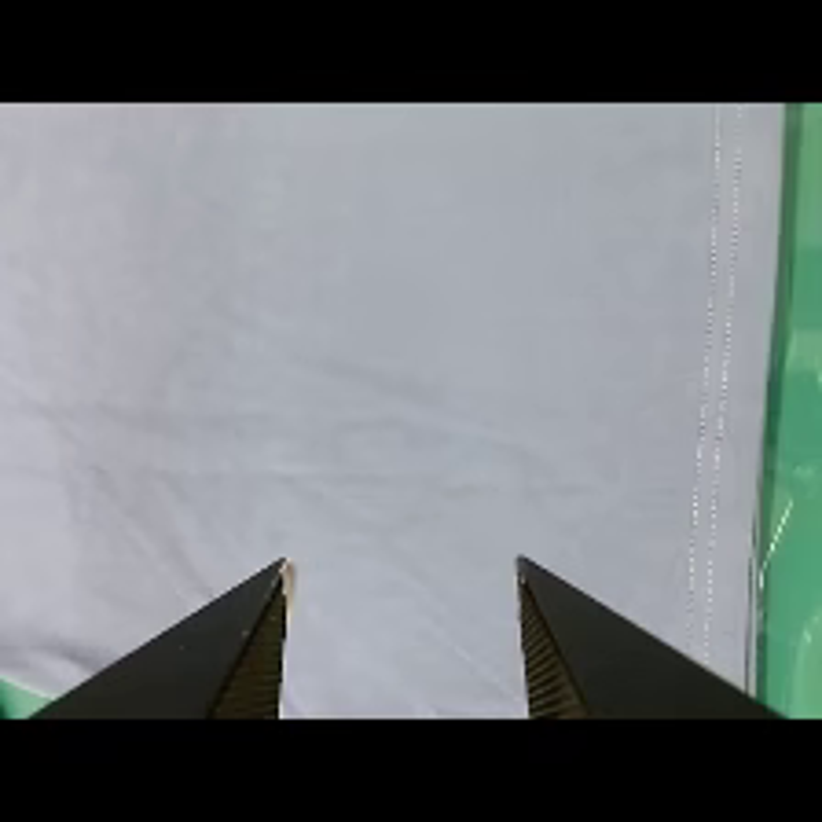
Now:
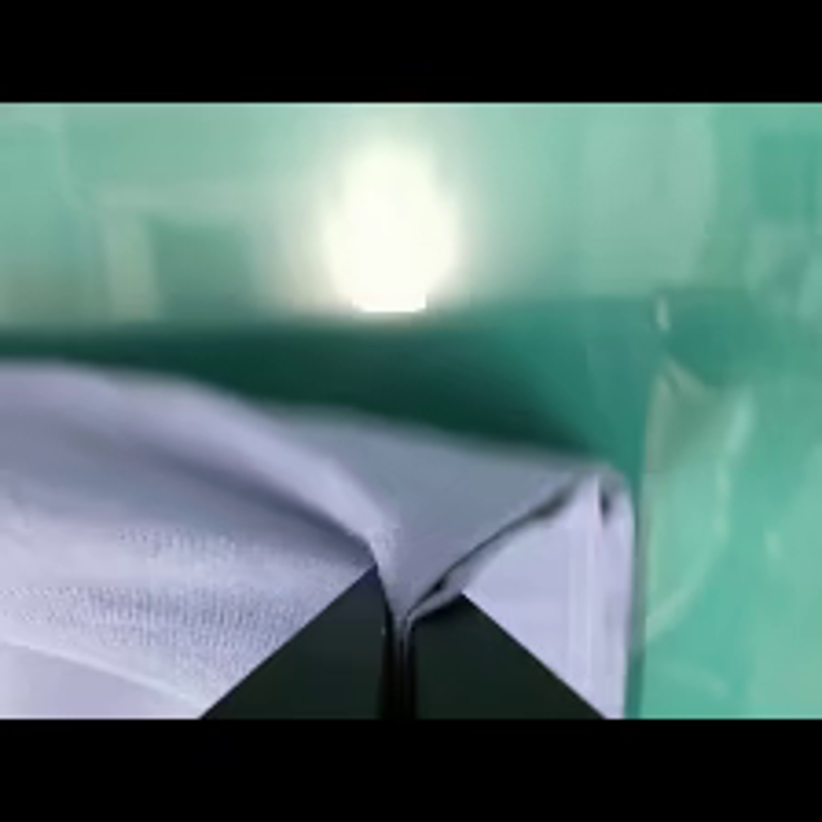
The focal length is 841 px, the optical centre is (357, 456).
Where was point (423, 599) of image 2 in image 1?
on the gripper
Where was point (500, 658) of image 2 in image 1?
on the gripper
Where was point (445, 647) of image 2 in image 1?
on the gripper
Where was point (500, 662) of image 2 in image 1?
on the gripper
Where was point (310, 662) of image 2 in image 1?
on the gripper
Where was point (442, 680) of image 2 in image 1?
on the gripper
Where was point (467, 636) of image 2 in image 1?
on the gripper
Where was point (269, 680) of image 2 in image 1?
on the gripper
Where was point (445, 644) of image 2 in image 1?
on the gripper
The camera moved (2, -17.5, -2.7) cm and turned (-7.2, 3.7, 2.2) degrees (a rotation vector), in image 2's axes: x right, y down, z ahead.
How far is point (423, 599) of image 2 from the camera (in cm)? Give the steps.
In image 1: it moves with the camera, so can't triangulate
Depth ≈ 14.4 cm
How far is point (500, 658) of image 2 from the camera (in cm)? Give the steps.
In image 1: it moves with the camera, so can't triangulate
Depth ≈ 11.9 cm
